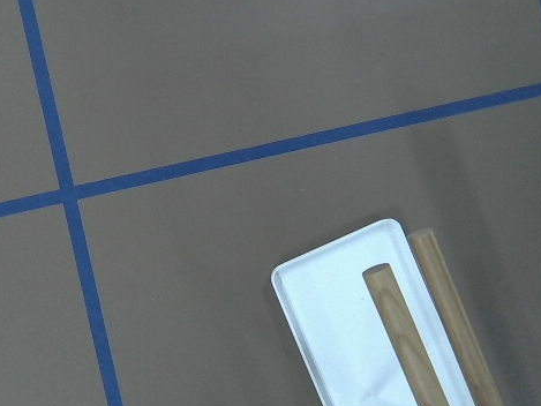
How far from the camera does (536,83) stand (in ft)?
1.45

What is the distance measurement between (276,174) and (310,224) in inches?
1.79

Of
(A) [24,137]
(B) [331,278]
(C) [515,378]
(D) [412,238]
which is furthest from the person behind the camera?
(C) [515,378]

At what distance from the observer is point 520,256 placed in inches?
17.15

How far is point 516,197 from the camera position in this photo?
1.431ft

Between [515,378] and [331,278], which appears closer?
[331,278]

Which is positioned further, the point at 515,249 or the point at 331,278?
the point at 515,249

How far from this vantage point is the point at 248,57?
1.313 feet

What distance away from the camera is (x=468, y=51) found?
0.43m

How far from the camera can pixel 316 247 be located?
0.41m

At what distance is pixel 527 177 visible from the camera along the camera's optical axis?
43.8cm

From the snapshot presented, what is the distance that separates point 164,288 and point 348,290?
0.14 m

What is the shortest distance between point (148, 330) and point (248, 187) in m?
0.13

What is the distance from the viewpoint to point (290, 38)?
0.41m

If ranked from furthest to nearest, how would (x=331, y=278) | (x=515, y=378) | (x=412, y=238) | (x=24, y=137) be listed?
(x=515, y=378), (x=331, y=278), (x=24, y=137), (x=412, y=238)

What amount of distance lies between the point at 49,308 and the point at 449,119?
0.33 meters

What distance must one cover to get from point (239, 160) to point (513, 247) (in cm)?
22.6

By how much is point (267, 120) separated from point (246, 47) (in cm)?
5.7

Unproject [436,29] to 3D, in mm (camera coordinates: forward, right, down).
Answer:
(427, 130, -137)

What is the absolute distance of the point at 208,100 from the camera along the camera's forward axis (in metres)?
0.39

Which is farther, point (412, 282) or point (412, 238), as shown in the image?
point (412, 282)

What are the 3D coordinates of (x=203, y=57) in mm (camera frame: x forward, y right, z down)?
(394, -50, -109)

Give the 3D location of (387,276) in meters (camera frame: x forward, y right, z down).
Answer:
(0.272, 0.057, 0.036)
